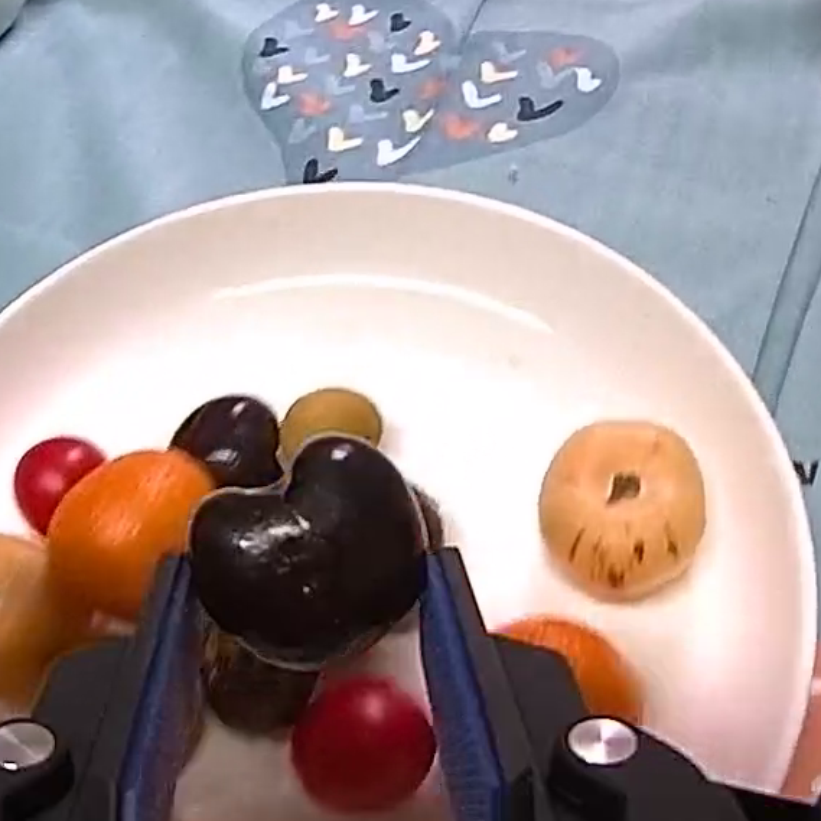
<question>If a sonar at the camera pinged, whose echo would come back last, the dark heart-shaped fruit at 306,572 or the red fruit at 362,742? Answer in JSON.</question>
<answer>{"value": "the red fruit"}</answer>
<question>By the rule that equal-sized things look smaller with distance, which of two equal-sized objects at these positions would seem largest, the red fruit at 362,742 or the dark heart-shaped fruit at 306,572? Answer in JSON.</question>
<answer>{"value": "the dark heart-shaped fruit"}</answer>
